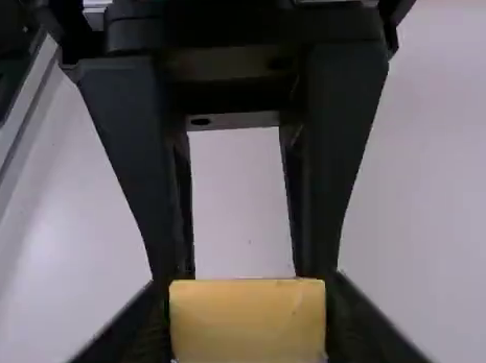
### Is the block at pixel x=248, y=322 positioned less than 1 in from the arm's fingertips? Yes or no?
yes

